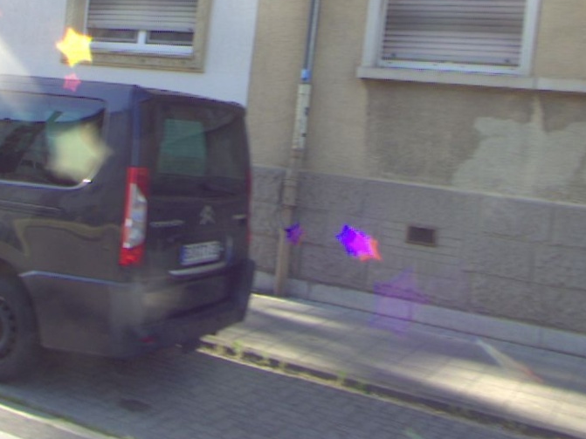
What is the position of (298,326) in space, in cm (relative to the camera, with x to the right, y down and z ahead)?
(2, 90, 765)

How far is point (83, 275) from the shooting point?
16.3 feet

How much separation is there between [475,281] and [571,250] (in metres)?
0.87

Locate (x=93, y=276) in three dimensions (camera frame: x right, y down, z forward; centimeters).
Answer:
(-117, 32, 498)

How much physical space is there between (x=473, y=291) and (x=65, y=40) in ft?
18.1

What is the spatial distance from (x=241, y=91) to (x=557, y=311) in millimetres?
3789

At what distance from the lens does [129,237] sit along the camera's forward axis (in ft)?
16.4

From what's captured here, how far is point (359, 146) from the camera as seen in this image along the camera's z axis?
8844 mm

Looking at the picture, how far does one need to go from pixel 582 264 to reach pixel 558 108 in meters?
1.35

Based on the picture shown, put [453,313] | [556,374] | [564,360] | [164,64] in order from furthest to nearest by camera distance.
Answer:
[164,64] > [453,313] > [564,360] > [556,374]

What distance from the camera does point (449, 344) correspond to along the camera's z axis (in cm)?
790

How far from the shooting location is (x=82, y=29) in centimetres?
1030

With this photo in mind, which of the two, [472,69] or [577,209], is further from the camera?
[472,69]

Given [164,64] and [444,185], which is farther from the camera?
[164,64]

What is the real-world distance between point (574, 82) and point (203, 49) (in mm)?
3819

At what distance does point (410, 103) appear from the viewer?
8.64 m

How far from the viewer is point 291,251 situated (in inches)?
356

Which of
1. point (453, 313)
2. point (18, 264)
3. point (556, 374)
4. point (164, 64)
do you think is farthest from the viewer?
point (164, 64)

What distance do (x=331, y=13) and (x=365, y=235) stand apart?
2.23 metres

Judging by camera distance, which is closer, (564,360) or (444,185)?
(564,360)

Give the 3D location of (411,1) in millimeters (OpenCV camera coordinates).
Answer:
(1172, -2130, 8822)

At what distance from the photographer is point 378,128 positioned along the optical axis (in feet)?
28.7

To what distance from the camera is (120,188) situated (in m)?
4.99
